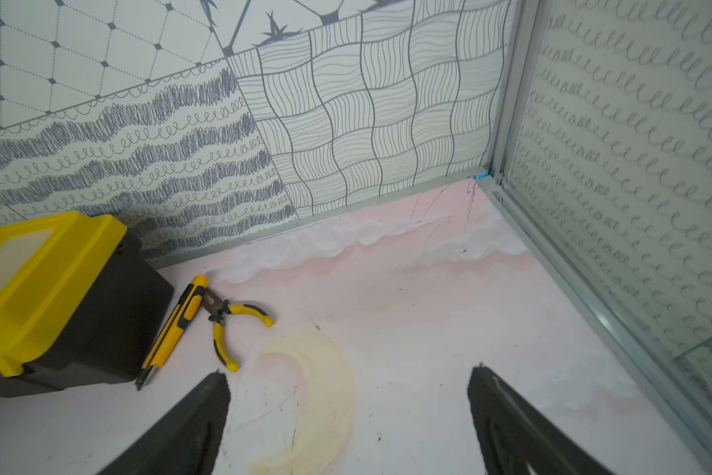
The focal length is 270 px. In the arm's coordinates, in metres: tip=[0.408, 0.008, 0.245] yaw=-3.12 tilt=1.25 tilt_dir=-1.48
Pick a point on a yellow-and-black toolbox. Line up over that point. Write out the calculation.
Yellow-and-black toolbox: at (52, 288)
Where the gripper would land: (397, 469)
Error right in the image ≈ -0.355 m
Error up in the image ≈ 0.134 m
Image right, in the arm's axes = (cos(yaw), sin(yaw)) = (cos(-3.12), sin(-3.12)) = (-1.000, -0.022)
Image up, in the arm's axes = (-sin(yaw), cos(yaw)) = (0.022, -1.000)
Move = error right × image right + error up × image up = -0.355 × (-1.000, -0.022) + 0.134 × (0.022, -1.000) = (0.358, -0.126) m
Goal = tip + move = (0.408, 0.008) + (0.358, -0.126) = (0.766, -0.118) m
Distance to move = √(0.358² + (-0.126)²) = 0.380 m
Lined up to begin with (within 0.02 m)? 0.380 ≥ 0.02, so no
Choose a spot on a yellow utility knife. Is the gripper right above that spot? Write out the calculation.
Yellow utility knife: at (175, 325)
Where the gripper would land: (397, 469)
Error right in the image ≈ -0.305 m
Error up in the image ≈ 0.154 m
Image right, in the arm's axes = (cos(yaw), sin(yaw)) = (cos(-3.12), sin(-3.12)) = (-1.000, -0.022)
Image up, in the arm's axes = (-sin(yaw), cos(yaw)) = (0.022, -1.000)
Move = error right × image right + error up × image up = -0.305 × (-1.000, -0.022) + 0.154 × (0.022, -1.000) = (0.308, -0.147) m
Goal = tip + move = (0.408, 0.008) + (0.308, -0.147) = (0.716, -0.139) m
Distance to move = √(0.308² + (-0.147)²) = 0.341 m
Lined up (within 0.02 m)? 0.341 ≥ 0.02, so no
